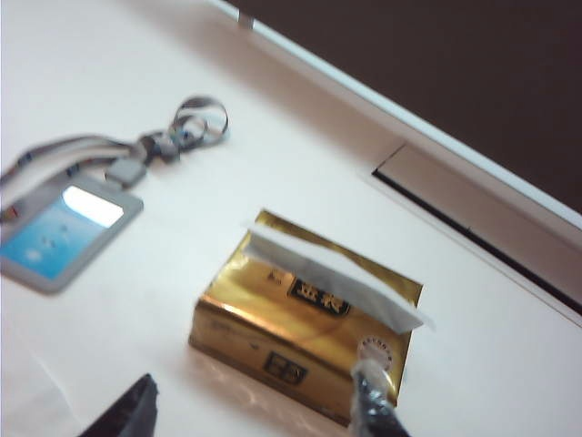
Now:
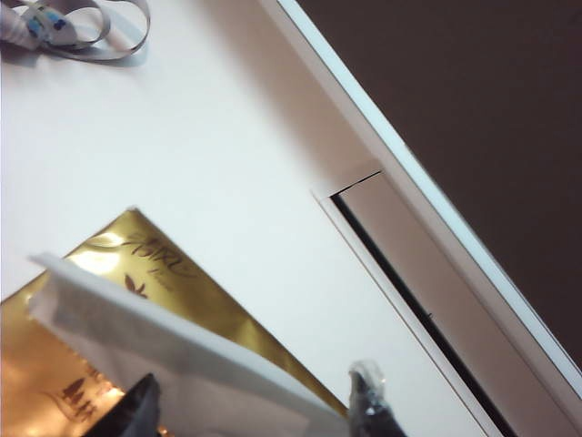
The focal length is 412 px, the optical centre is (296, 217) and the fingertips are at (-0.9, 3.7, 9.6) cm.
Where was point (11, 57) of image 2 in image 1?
[168, 162]
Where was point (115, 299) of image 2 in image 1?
[275, 241]
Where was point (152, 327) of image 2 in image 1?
[293, 253]
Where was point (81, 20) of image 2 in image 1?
[190, 127]
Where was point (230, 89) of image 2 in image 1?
[284, 130]
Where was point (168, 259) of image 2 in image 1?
[286, 225]
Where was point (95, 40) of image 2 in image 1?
[202, 135]
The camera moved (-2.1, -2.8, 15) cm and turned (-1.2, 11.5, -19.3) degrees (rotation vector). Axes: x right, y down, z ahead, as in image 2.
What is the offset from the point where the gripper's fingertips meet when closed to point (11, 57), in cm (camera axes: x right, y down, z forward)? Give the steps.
In image 1: (168, 162)
Lens distortion: small
Without the rotation = (168, 162) rotated by (1.2, -11.5, 19.3) degrees = (101, 91)
Parallax in x = 101 - 11 = 90 px
Pixels from centre = 101 - 296 = -195 px
Depth = (focal length · move right - pixels from centre · move ahead) / parallax = (412 · (-2.1) - (-195) · 15) / 90 = (-865.2 - (-2925)) / 90 = 2059.8 / 90 = 22.9 cm
Right of the camera = (x - centre x) · depth / focal length = (11 - 296) · 22.9 / 412 = -15.8 cm
Down from the camera = (y - centre y) · depth / focal length = (57 - 217) · 22.9 / 412 = -8.9 cm
From the fingertips = (right, down, depth) - fingertips = (-15.8, -8.9, 22.9) - (-0.9, 3.7, 9.6) = (-14.9, -12.6, 13.3) cm
Between the fingers? no
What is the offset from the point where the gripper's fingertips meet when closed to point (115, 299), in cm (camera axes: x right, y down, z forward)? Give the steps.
In image 1: (275, 241)
Lens distortion: small
Without the rotation = (275, 241) rotated by (1.2, -11.5, 19.3) degrees = (186, 210)
Parallax in y = 210 - 299 = -89 px
Pixels from centre = 210 - 217 = -7 px
Depth = (focal length · move down - pixels from centre · move ahead) / parallax = (412 · (-2.8) - (-7) · 15) / (-89) = (-1153.6 - (-105)) / (-89) = -1048.6 / (-89) = 11.8 cm
Right of the camera = (x - centre x) · depth / focal length = (115 - 296) · 11.8 / 412 = -5.2 cm
Down from the camera = (y - centre y) · depth / focal length = (299 - 217) · 11.8 / 412 = 2.3 cm
From the fingertips = (right, down, depth) - fingertips = (-5.2, 2.3, 11.8) - (-0.9, 3.7, 9.6) = (-4.3, -1.4, 2.2) cm
Between the fingers? no
